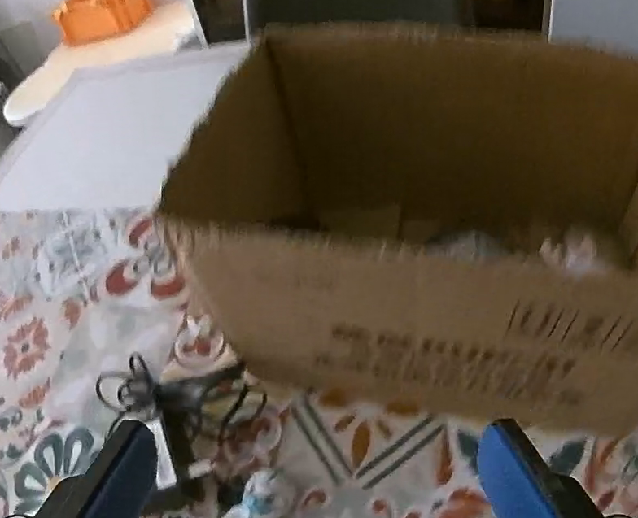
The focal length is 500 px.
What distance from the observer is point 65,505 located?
7.5 cm

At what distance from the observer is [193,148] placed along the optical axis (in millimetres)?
212

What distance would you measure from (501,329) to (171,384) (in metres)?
0.194

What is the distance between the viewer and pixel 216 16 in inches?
47.31

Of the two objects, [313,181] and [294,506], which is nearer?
[294,506]

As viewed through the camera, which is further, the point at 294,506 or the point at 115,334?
the point at 115,334

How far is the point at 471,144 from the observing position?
0.949ft

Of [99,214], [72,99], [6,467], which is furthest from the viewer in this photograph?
[72,99]

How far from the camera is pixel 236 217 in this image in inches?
10.16

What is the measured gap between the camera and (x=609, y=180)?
0.898 ft

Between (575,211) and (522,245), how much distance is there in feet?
0.145

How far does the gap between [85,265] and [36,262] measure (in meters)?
0.065

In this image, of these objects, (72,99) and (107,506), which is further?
(72,99)

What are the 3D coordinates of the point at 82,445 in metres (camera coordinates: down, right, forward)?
(0.123, -0.159, 0.293)

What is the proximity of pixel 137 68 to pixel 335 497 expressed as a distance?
0.597 meters

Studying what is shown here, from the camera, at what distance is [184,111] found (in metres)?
0.520

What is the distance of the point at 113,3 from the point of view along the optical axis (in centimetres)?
129.7

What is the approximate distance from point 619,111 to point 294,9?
72.7cm

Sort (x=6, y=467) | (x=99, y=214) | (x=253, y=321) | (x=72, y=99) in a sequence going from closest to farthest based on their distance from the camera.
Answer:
(x=253, y=321) → (x=6, y=467) → (x=99, y=214) → (x=72, y=99)

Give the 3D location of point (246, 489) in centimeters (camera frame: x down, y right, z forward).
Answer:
(12.0, -3.8, 24.1)

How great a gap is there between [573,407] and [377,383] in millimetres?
103

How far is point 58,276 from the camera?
1.304 ft

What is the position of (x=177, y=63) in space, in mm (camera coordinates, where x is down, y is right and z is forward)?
(-257, -182, 603)
